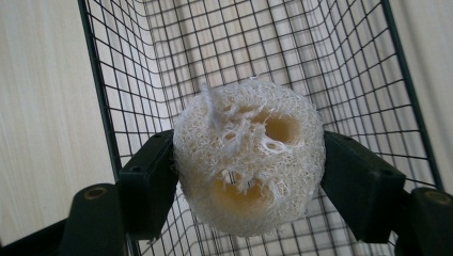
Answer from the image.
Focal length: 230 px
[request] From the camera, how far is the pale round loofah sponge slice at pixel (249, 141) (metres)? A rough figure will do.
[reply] That's 0.07 metres.
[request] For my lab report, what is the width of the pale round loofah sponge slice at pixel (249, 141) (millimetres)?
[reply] It measures about 49 millimetres.
